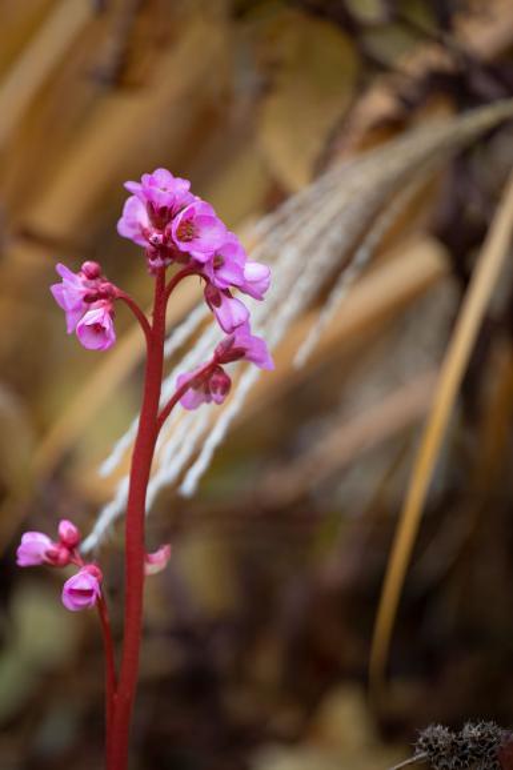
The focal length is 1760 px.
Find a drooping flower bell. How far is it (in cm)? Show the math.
Pixel: (204, 386)
Opposite edges: (181, 396), (231, 380)
Apparent span = √((231 - 181)² + (396 - 380)²) = 52 px
Actual span ≈ 1.9 cm
Depth = focal length × actual span / apparent span = 1760 × 1.9 / 52 = 64.3 cm
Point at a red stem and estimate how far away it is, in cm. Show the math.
Pixel: (136, 532)
Opposite edges: (116, 768), (160, 272)
Apparent span = √((160 - 116)² + (768 - 272)²) = 498 px
Actual span ≈ 17.2 cm
Depth = focal length × actual span / apparent span = 1760 × 17.2 / 498 = 60.8 cm
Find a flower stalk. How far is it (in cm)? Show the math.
Pixel: (209, 383)
Opposite edges: (108, 766), (188, 185)
Apparent span = √((188 - 108)² + (766 - 185)²) = 586 px
Actual span ≈ 20.1 cm
Depth = focal length × actual span / apparent span = 1760 × 20.1 / 586 = 60.4 cm
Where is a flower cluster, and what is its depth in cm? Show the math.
Pixel: (192, 253)
Opposite edges: (125, 184), (261, 368)
Apparent span = √((261 - 125)² + (368 - 184)²) = 229 px
Actual span ≈ 7.7 cm
Depth = focal length × actual span / apparent span = 1760 × 7.7 / 229 = 59.2 cm
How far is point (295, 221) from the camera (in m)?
0.926
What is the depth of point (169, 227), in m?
0.588
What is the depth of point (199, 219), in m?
0.583
